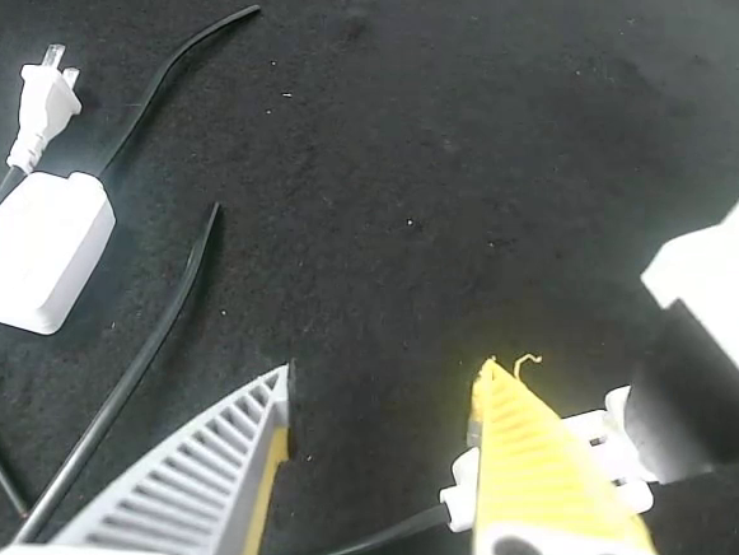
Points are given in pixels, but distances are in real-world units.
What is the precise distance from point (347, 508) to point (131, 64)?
7.87 inches

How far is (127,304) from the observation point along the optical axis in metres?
0.190

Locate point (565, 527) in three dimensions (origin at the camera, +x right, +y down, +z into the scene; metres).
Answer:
(0.027, 0.035, 0.083)

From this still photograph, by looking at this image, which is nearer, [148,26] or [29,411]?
[29,411]

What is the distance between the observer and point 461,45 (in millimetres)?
281

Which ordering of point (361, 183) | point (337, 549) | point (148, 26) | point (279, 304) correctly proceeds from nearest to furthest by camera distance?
1. point (337, 549)
2. point (279, 304)
3. point (361, 183)
4. point (148, 26)

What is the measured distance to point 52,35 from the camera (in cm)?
24.7

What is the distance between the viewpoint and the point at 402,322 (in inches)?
7.96

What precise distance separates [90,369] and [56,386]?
11 millimetres

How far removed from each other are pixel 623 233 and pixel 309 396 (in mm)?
142

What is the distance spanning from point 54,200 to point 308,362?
9.8 cm

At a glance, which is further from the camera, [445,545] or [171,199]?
[171,199]

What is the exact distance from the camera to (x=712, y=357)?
0.261ft

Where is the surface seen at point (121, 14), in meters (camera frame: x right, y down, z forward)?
(-0.113, -0.120, 0.259)

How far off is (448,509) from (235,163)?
147 mm

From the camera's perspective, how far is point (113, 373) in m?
0.179

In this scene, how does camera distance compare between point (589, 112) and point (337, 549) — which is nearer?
point (337, 549)

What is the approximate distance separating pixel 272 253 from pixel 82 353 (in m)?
0.070

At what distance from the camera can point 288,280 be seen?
0.204 meters

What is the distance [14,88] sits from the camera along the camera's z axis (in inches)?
9.02

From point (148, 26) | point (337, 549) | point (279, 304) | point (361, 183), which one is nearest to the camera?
point (337, 549)

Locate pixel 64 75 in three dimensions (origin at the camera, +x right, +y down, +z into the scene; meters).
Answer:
(-0.123, -0.081, 0.228)

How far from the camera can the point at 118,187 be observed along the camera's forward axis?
0.213 meters
